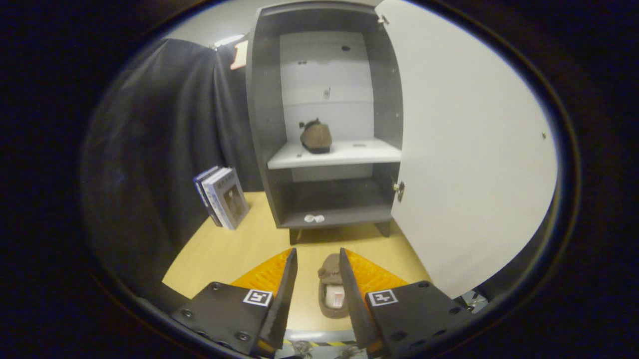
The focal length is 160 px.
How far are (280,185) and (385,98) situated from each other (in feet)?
1.449

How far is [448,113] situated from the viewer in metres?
0.187

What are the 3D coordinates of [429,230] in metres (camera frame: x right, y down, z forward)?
(0.218, 0.105, 0.276)

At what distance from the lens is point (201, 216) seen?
59.8 cm

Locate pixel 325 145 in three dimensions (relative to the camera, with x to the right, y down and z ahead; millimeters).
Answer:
(4, -107, 369)

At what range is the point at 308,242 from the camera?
0.525 metres

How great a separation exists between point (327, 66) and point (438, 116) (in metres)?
0.474

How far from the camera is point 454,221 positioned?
0.671 ft

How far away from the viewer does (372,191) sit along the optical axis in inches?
23.37

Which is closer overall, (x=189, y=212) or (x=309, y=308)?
(x=309, y=308)

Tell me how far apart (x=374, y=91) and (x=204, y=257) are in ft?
3.094

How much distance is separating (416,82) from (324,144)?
0.274 m

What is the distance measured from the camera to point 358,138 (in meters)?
0.608

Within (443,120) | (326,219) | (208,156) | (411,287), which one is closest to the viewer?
(411,287)

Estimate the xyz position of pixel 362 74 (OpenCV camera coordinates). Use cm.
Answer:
(14.6, -48.3, 46.5)

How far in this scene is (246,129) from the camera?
2.293ft

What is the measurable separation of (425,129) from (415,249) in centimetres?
31.2

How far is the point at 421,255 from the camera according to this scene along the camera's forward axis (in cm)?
29.4

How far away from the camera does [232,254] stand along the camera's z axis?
459mm

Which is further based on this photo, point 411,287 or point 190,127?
point 190,127

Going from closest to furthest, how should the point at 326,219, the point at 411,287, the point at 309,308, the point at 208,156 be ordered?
the point at 411,287 → the point at 309,308 → the point at 326,219 → the point at 208,156

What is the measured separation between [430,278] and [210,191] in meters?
0.749

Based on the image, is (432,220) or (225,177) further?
(225,177)
